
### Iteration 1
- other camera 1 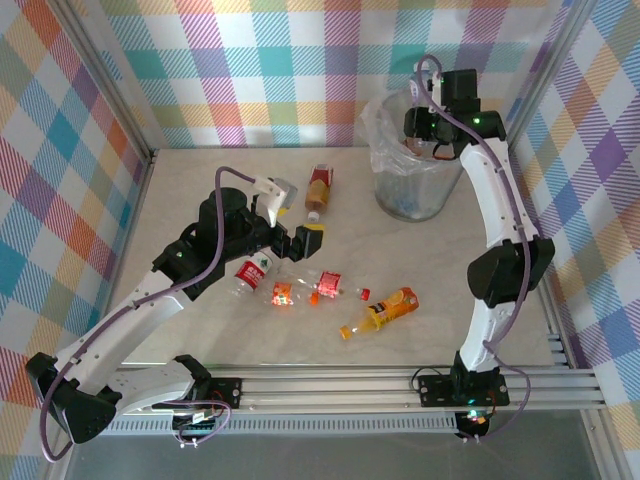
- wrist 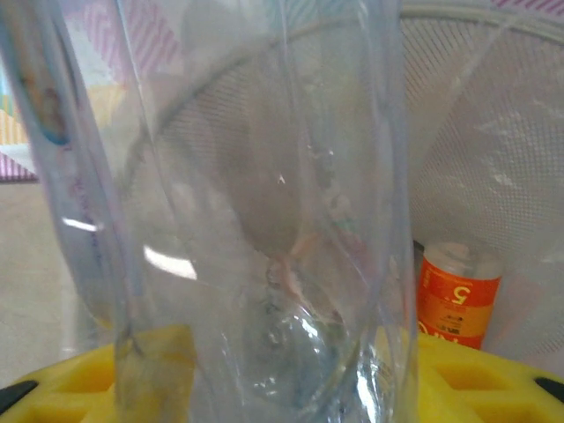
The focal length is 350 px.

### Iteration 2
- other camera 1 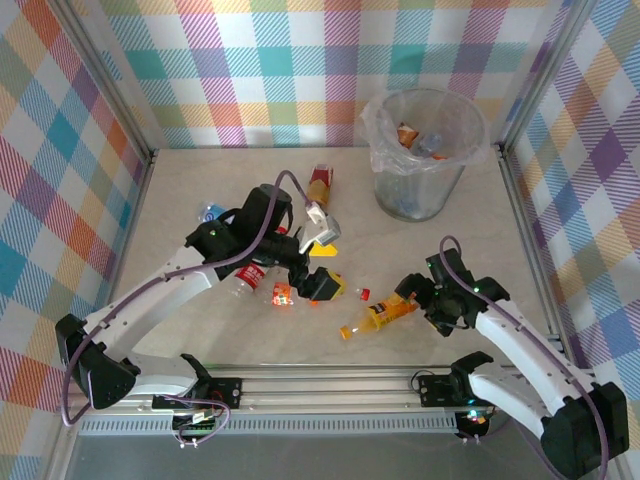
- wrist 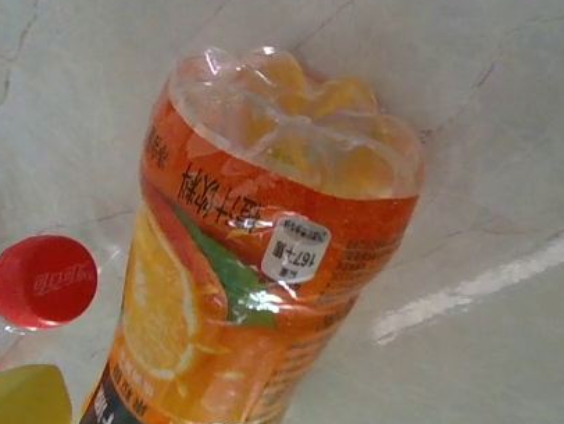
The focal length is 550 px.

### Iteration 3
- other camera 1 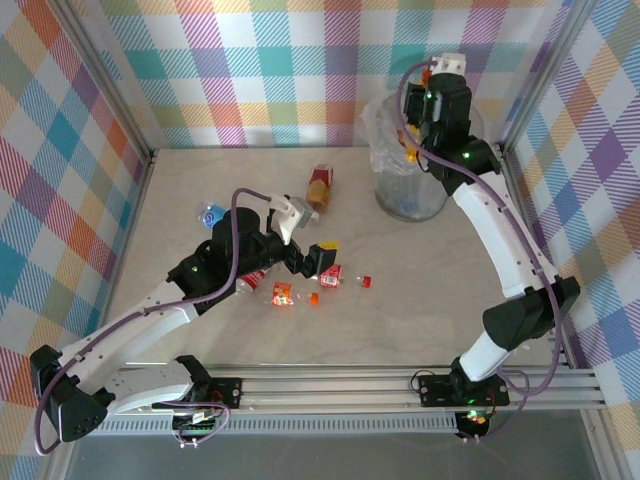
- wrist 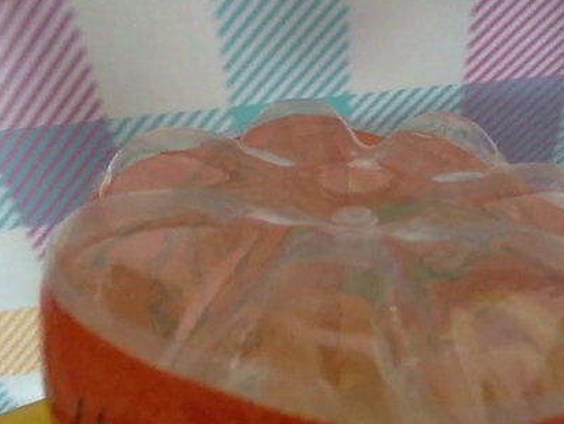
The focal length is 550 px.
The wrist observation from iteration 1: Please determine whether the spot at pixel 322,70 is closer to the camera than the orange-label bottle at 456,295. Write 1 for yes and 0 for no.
1
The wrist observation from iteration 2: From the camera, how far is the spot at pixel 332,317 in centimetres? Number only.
12.5
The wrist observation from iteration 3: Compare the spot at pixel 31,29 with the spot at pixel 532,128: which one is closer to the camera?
spot at pixel 31,29
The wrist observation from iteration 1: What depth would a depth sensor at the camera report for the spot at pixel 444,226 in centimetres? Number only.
28.7
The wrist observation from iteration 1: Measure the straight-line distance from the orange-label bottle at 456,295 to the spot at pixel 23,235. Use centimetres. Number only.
57.8
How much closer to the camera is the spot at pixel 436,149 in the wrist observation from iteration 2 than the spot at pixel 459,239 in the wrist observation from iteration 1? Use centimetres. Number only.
13.9
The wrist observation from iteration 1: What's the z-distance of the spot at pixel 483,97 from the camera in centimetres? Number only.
18.8
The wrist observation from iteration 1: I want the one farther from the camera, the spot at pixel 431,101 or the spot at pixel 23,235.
spot at pixel 23,235
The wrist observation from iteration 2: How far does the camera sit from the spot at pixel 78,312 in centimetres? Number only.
18.8
